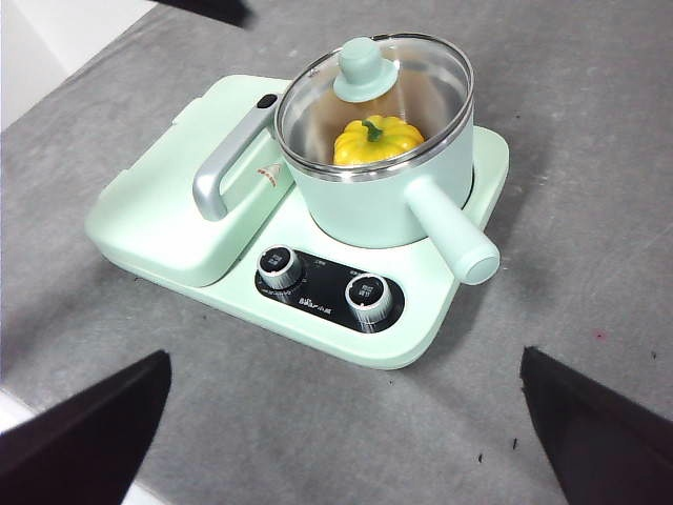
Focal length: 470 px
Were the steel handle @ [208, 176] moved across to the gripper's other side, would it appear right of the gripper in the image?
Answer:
yes
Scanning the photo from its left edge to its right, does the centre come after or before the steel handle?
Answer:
after
